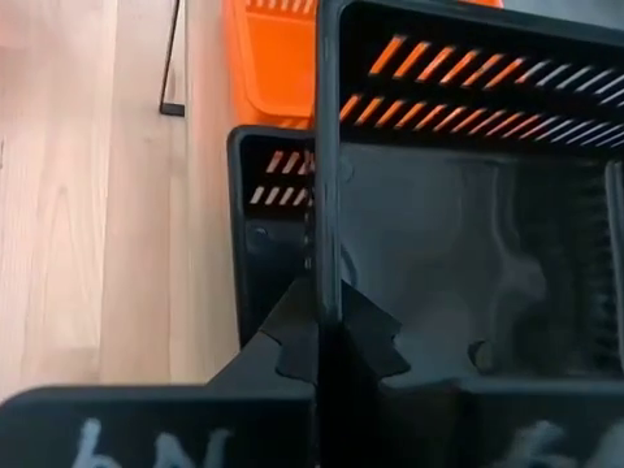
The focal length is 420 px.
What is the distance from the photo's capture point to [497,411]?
0.038 meters

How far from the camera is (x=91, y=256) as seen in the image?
0.268m

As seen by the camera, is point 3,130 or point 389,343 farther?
point 3,130

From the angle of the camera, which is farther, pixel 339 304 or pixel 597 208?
pixel 597 208

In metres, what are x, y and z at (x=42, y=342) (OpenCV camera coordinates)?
(-0.159, 0.064, 0.236)

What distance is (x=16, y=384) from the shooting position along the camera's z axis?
8.74 inches

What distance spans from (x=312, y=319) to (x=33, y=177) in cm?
27.5

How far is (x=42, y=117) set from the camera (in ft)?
0.962

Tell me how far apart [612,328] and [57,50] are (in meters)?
0.413

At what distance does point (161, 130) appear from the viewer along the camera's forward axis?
330 mm

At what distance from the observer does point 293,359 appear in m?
0.066

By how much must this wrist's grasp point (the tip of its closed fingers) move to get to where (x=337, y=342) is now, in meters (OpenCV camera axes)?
(0.003, 0.002, -0.025)

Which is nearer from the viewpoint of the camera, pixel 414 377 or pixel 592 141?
pixel 414 377

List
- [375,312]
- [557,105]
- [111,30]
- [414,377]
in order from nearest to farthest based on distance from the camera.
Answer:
[414,377], [375,312], [557,105], [111,30]

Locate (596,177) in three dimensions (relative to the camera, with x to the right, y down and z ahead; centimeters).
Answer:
(14.5, -2.9, 22.8)

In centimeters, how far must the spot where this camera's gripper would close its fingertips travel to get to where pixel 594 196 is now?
18.7

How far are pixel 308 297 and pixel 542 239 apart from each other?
163 millimetres

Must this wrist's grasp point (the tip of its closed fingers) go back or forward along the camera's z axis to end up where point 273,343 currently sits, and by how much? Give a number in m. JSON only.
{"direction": "back", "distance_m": 0.038}

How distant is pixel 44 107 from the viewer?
0.297 meters

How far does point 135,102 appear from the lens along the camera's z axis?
1.086 feet

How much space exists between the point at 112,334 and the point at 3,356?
0.059m

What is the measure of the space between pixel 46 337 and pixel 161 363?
0.228ft

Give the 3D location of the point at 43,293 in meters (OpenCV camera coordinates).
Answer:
(-0.165, 0.036, 0.247)

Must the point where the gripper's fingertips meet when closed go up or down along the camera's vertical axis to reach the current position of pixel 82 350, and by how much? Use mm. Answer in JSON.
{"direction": "down", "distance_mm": 51}

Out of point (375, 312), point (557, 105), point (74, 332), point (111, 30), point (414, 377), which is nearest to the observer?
point (414, 377)

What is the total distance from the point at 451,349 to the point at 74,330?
0.696ft

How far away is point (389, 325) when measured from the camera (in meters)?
0.081
